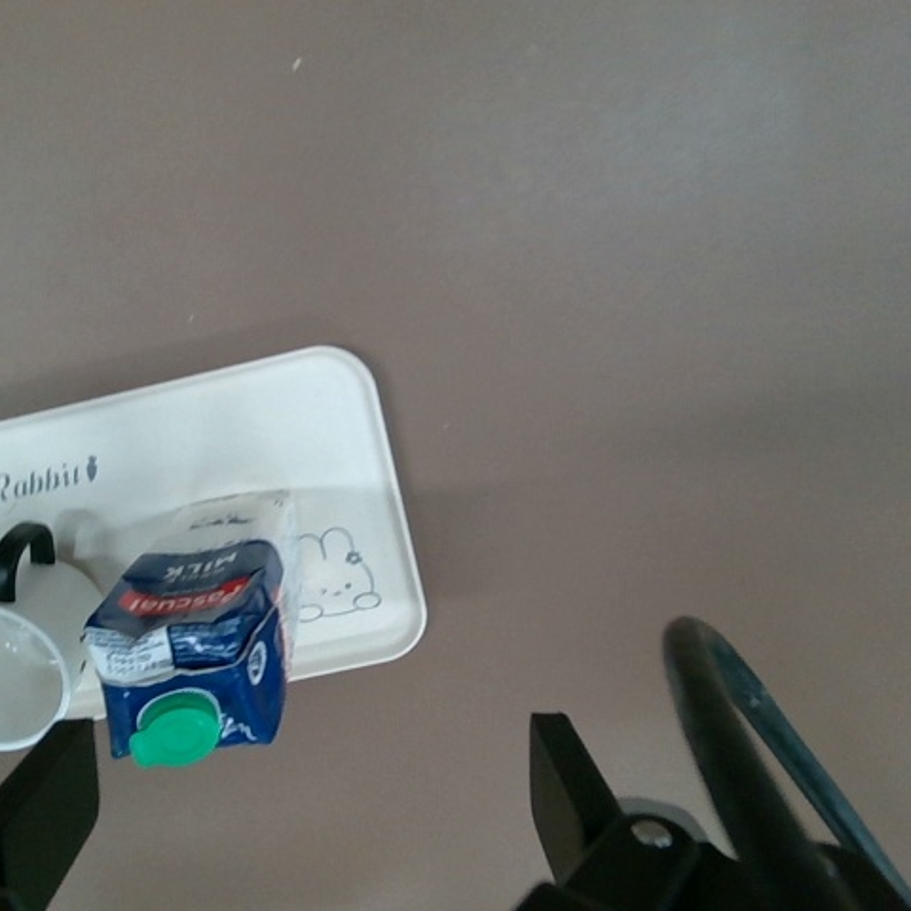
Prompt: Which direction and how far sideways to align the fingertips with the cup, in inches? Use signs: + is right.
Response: -9.0

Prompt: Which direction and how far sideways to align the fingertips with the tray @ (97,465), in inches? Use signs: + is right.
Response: -6.2

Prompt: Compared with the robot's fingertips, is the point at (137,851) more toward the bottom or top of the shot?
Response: Bottom

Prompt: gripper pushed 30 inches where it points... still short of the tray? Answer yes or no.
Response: No

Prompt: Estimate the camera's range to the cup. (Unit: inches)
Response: 19.3

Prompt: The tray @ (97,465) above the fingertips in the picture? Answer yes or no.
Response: Yes

